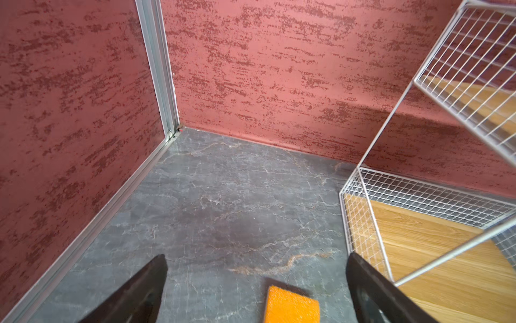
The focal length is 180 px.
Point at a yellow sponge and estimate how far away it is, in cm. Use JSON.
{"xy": [291, 307], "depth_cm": 23.2}
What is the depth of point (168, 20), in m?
0.386
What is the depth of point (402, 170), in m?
0.508
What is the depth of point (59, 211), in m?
0.281
